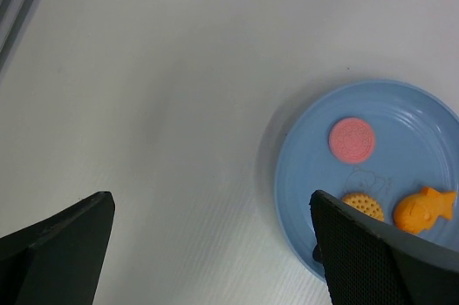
Tell me how far it is between the yellow round biscuit at pixel (372, 205) and the blue plate at pixel (424, 146). Measure in cm.
8.0 centimeters
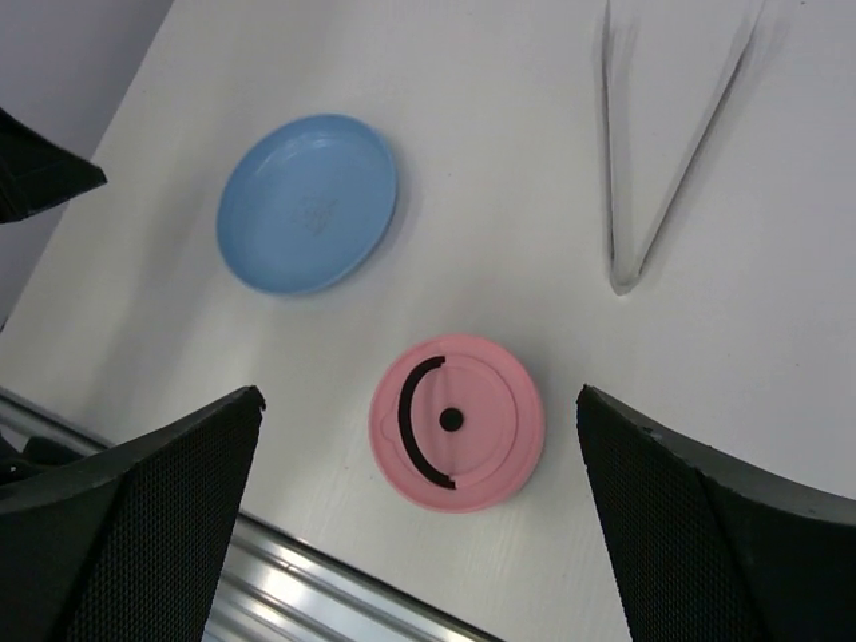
Tell me how far it is between the blue plate at pixel (308, 203) and the pink lid at pixel (456, 417). Measure in cm.
29.7 centimeters
